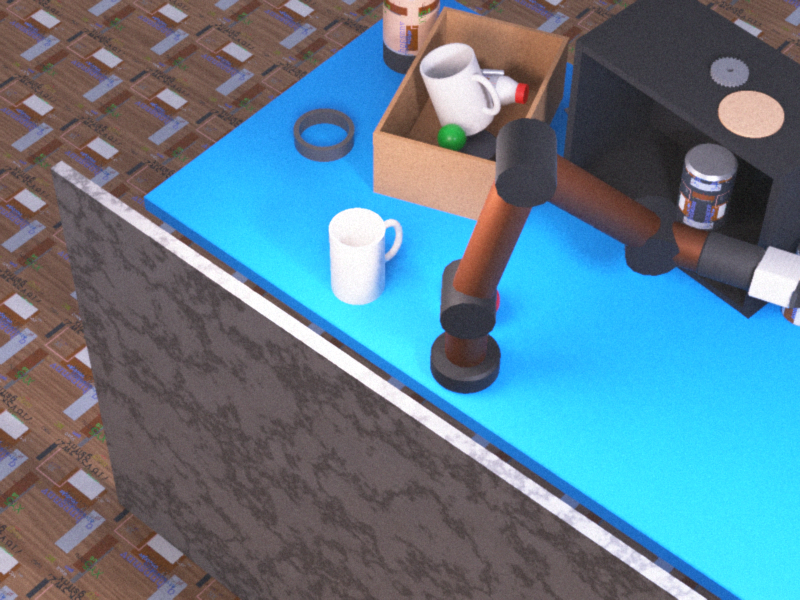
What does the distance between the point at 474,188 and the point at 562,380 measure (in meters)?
0.325

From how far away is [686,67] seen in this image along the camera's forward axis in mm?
2334

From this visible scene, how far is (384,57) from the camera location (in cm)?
274.5

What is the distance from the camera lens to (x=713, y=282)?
2.435 meters

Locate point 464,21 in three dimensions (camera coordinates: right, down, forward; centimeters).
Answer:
(9.9, -42.6, 265.5)

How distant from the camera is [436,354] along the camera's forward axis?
91.23 inches

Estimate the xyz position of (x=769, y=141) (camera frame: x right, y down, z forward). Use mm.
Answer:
(477, -205, 2241)

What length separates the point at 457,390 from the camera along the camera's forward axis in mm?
2310

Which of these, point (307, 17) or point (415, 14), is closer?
point (415, 14)

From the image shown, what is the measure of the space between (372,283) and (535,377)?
0.261 metres

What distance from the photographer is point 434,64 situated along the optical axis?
257.2 cm

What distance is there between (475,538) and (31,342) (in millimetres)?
1314

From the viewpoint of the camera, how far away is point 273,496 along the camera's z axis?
8.260 ft

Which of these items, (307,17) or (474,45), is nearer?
(474,45)

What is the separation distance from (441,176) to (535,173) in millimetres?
491

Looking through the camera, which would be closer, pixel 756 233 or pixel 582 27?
pixel 756 233

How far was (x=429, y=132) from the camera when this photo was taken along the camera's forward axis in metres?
2.644
